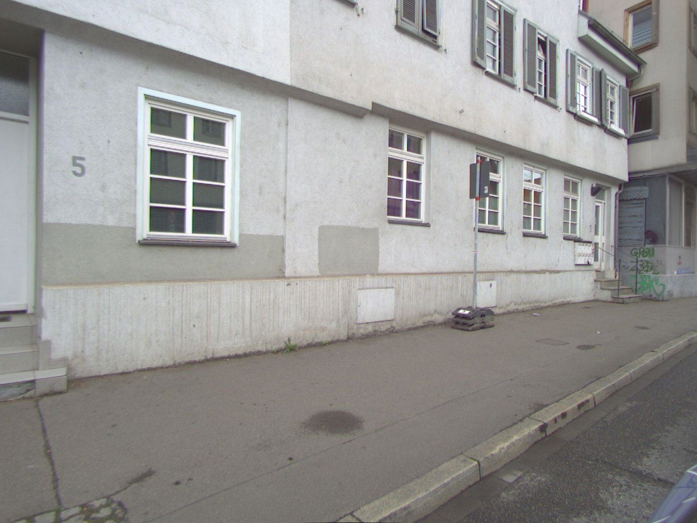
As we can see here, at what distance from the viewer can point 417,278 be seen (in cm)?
759

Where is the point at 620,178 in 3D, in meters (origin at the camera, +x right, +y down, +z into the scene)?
(8.39, -2.47, 13.24)

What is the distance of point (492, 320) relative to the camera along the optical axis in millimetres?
7927

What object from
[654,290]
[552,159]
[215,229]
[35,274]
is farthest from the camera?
[654,290]

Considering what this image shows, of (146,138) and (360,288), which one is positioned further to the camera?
(360,288)

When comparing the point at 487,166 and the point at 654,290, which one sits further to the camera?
the point at 654,290

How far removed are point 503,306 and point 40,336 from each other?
8.18 meters

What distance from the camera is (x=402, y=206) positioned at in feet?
25.3

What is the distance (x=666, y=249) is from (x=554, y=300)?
539 cm

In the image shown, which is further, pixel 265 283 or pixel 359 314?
pixel 359 314

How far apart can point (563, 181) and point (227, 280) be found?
9.50m

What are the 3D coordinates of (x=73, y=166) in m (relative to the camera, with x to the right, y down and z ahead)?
(-2.84, -0.94, 4.48)

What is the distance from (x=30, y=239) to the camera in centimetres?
494

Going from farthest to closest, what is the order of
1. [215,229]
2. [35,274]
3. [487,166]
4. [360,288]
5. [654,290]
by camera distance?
[654,290] → [487,166] → [360,288] → [215,229] → [35,274]

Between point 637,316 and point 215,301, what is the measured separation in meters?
9.15

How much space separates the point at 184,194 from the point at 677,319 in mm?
9928

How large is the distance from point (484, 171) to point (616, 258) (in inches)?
329

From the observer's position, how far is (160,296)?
16.0 feet

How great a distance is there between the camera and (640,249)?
543 inches

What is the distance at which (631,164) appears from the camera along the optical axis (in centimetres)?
1393

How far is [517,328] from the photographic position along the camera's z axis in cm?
778

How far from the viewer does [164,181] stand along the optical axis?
513cm

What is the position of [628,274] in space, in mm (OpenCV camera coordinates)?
(9188, 404, 14077)
